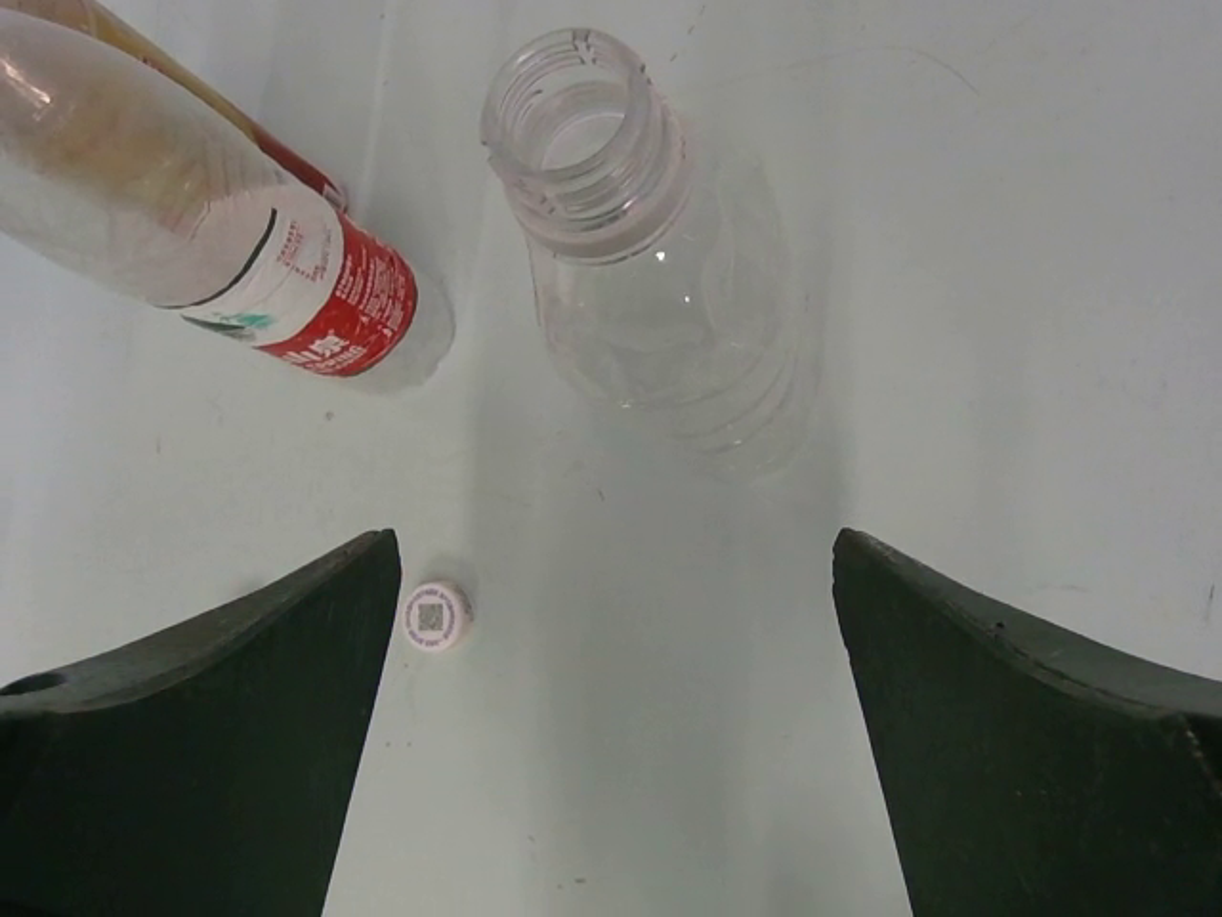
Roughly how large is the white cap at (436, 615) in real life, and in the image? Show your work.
Physical span: about 3.0 cm
Edges: (410, 642), (460, 592)
Span in pixels = sqrt((460 - 410)^2 + (642 - 592)^2) = 71 px
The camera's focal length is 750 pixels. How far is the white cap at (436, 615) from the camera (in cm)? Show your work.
Depth = focal length * physical span / span in pixels = 750 * 3.0 / 71 = 31.7 cm
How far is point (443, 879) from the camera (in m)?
0.30
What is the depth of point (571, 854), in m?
0.29
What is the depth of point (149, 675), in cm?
8.1
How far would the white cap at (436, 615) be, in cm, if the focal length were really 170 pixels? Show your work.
Depth = focal length * physical span / span in pixels = 170 * 3.0 / 71 = 7.2 cm
